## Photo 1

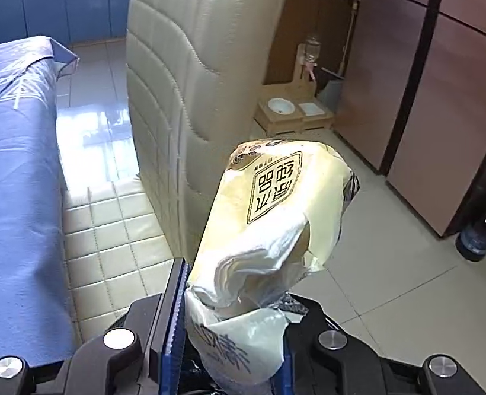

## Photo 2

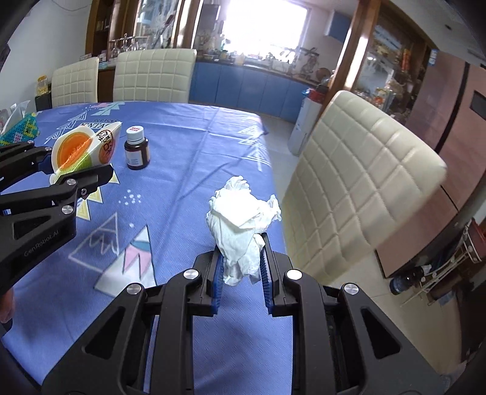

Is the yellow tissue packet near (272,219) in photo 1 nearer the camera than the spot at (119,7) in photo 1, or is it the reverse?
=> The yellow tissue packet near (272,219) in photo 1 sits closer.
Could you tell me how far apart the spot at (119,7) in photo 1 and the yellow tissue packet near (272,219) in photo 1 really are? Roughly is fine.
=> roughly 328 cm
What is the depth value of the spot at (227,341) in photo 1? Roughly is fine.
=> Its depth is about 9 cm.
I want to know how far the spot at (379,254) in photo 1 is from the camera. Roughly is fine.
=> Looks like 127 cm.
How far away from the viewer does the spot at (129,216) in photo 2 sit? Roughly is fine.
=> 22 cm or so.
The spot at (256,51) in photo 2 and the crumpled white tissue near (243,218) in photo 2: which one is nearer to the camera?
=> I'd say the crumpled white tissue near (243,218) in photo 2.
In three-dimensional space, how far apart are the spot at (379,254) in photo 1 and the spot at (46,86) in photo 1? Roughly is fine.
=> It comes to 119 cm.
